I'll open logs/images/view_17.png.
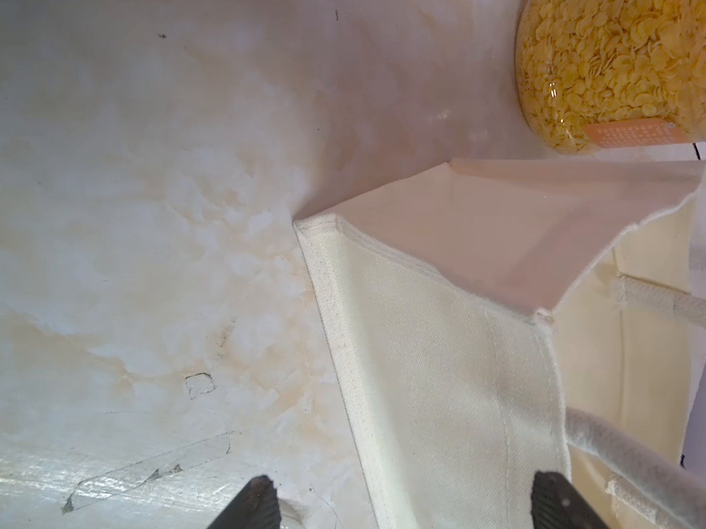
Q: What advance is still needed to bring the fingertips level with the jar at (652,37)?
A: 0.210 meters.
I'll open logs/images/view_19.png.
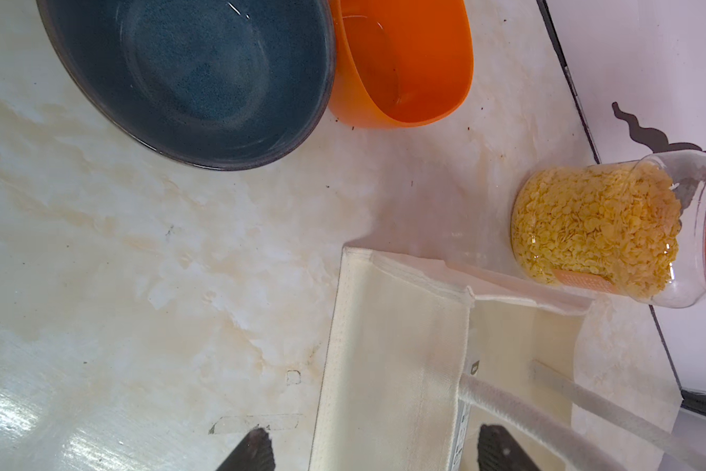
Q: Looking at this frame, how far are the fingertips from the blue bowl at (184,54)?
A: 0.247 meters.
